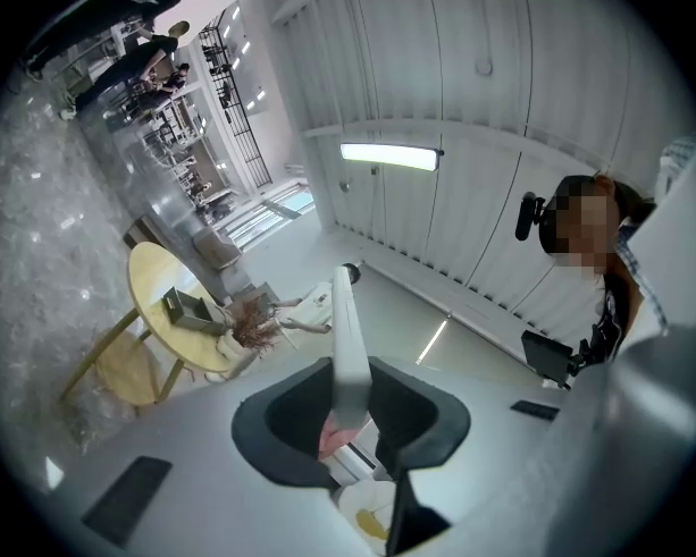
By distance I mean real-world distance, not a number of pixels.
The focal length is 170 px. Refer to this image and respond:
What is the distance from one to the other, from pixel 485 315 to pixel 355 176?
258.2cm

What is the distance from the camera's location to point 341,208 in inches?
119.34

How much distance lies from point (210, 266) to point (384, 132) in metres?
3.57

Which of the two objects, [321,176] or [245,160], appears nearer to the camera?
[321,176]

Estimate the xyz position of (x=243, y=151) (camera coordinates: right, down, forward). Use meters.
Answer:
(-3.432, -4.144, 4.309)

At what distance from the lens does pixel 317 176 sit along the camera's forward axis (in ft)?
8.68

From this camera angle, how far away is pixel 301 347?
230.2cm

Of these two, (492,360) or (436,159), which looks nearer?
(436,159)

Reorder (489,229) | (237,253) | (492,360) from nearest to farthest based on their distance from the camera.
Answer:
(489,229) < (492,360) < (237,253)

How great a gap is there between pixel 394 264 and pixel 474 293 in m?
1.21

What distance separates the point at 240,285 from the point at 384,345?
267.2cm

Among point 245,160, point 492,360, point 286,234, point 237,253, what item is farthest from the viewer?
point 245,160

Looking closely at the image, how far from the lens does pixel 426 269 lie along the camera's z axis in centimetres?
239.0

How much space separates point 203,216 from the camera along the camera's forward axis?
4531 mm

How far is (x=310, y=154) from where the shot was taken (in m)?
2.35

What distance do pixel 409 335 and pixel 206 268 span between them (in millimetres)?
3433

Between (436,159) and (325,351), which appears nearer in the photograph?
(436,159)

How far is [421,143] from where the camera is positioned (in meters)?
1.31

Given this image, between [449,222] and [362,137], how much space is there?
4.714 ft

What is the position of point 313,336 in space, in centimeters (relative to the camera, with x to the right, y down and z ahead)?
(-49.0, 83.6, 238.2)

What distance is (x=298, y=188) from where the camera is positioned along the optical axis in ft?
18.34

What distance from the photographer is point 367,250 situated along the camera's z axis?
2.88 meters

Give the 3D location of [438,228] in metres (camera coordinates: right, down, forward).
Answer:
(1.078, -0.591, 1.847)
